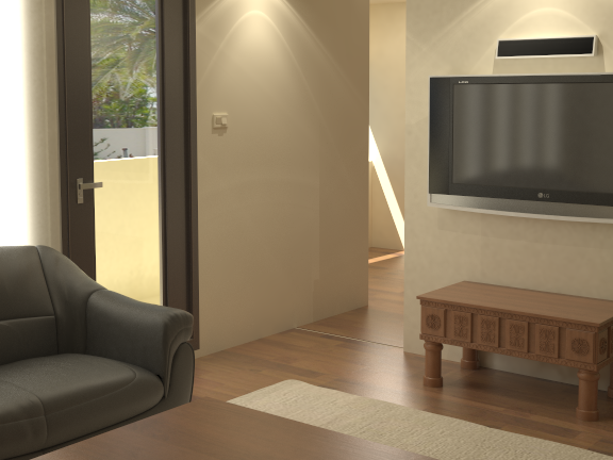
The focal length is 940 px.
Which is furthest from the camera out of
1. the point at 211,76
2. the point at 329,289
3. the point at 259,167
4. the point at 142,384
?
the point at 329,289

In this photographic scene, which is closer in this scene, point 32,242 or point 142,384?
point 142,384

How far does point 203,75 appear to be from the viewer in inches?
219

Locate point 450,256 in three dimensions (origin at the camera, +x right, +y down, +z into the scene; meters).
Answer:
(0.85, 0.15, 5.60)

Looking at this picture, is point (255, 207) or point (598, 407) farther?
point (255, 207)

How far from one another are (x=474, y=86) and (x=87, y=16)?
84.2 inches

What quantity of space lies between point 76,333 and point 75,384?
2.15 feet

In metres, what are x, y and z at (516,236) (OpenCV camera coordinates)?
(1.18, 0.04, 5.32)

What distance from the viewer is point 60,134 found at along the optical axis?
478 cm

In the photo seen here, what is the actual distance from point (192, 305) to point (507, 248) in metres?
1.87

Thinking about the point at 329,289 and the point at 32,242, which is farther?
the point at 329,289

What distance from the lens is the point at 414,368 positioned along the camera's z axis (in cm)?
551

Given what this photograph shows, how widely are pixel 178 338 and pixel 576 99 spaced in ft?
7.89

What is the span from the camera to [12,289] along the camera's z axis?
4136 mm

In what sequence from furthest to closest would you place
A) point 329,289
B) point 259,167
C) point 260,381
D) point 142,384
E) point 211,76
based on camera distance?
point 329,289 > point 259,167 > point 211,76 > point 260,381 > point 142,384

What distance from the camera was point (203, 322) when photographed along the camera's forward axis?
5.75 m

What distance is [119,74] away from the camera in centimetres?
512

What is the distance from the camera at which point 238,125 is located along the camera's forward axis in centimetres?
584

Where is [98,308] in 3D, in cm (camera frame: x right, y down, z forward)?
(-95, 36, 431)

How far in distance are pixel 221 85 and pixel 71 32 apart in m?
1.14

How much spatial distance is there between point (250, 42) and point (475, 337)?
2302 mm

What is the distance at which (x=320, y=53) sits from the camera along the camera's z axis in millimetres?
6441

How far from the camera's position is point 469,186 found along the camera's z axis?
17.5 feet
